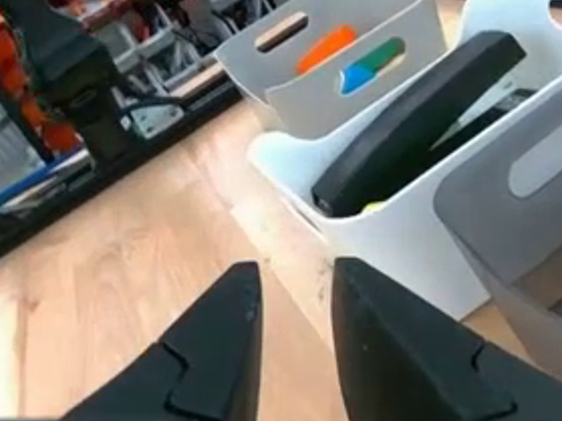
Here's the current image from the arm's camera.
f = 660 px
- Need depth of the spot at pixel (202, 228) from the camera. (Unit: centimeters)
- Close to 51.3 centimeters.
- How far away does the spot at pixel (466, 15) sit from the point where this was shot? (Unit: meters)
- It's roughly 0.409 meters from the lens.
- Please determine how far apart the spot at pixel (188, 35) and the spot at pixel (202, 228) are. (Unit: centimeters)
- 192.7 centimeters or so.
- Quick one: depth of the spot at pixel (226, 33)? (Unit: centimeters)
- Depth: 233.2 centimeters.
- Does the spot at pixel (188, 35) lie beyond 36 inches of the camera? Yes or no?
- Yes.
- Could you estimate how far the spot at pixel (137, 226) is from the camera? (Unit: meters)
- Maybe 0.575 meters.
